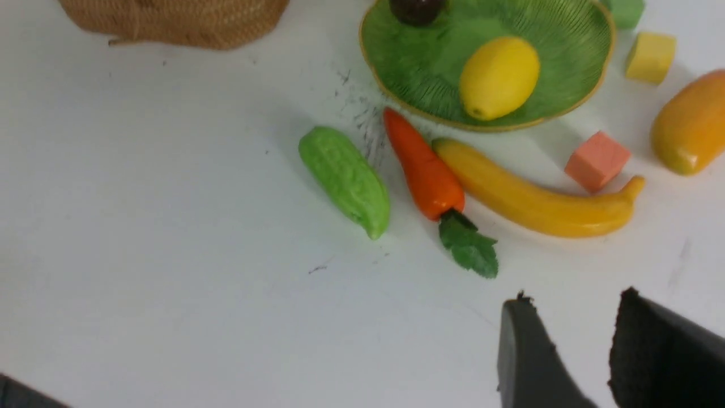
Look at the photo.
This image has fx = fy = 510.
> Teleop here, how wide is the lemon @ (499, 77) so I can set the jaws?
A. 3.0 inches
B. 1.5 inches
A.
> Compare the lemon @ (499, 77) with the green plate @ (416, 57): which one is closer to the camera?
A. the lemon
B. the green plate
A.
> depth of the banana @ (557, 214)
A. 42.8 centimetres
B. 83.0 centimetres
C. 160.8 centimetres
A.
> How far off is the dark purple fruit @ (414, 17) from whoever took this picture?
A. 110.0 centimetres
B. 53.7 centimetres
B.
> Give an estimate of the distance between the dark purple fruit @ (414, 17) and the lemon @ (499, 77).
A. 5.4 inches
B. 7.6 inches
A.
